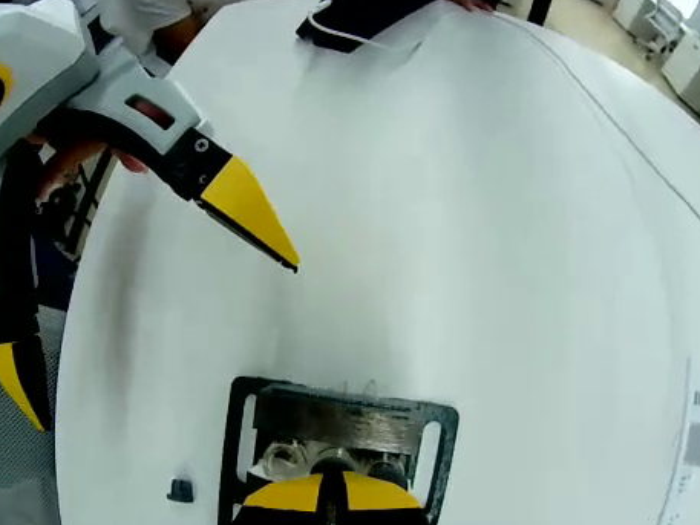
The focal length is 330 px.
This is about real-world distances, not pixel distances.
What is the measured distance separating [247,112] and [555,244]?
273mm

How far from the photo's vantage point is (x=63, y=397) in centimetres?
18.0

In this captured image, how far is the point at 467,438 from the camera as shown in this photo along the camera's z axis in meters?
0.165

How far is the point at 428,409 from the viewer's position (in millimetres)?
166

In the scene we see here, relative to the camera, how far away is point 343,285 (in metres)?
0.201

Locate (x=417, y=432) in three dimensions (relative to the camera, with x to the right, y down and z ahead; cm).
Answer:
(3.2, 7.6, 13.1)

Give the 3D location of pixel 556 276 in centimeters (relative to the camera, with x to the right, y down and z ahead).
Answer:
(14.7, 0.3, 19.8)

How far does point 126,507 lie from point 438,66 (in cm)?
47.7

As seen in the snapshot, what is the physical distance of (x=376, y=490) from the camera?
3.23 inches

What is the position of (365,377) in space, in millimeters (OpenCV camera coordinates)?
(10, 67, 181)

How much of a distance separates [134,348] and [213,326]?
70 mm

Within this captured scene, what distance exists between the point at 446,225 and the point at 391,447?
14.5 centimetres

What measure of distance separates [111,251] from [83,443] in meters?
0.166

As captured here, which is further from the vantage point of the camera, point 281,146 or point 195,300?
point 281,146

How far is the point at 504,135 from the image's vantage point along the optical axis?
242 millimetres

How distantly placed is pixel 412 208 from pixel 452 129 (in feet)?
0.292

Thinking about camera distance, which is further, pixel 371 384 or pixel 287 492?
pixel 371 384

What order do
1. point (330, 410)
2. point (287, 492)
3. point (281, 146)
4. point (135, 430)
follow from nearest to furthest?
point (287, 492), point (330, 410), point (135, 430), point (281, 146)

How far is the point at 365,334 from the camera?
0.190m

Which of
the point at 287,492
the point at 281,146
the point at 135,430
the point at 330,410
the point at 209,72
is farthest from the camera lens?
the point at 209,72

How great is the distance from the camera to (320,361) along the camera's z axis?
0.608 feet

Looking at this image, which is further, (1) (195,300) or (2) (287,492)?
(1) (195,300)

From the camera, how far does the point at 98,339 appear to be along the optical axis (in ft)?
0.644
